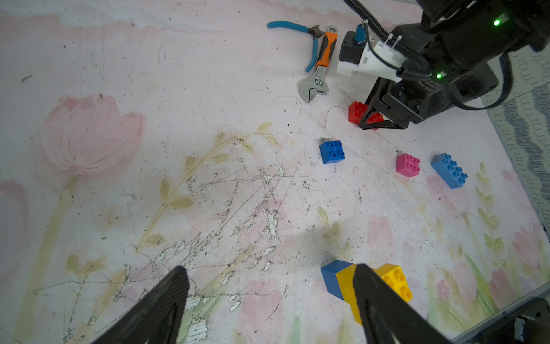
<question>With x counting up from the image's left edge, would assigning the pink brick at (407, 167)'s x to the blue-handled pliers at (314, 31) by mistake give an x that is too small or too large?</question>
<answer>too large</answer>
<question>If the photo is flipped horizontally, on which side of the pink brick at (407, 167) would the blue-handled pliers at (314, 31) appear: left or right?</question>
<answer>right</answer>
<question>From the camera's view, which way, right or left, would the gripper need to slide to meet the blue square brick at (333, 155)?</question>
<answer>right</answer>
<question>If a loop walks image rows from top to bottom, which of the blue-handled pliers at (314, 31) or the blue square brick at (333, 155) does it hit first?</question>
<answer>the blue-handled pliers</answer>
